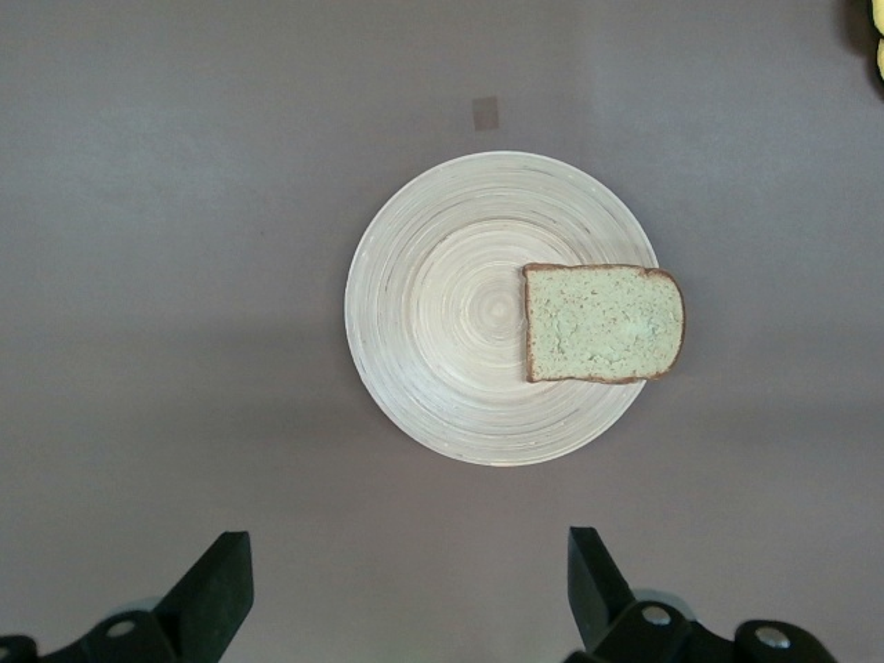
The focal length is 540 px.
Is the bread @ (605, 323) right or left of the gripper's fingertips from this viewpoint? Return JSON.
=> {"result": "right"}
which direction does the plate @ (434, 307) need to be dragged to reach the bread, right or left? Return JSON.
=> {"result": "right"}
Would the fingertips undershoot the level of the bread were the gripper moved 0.2 metres forward along its axis? Return JSON.
=> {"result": true}
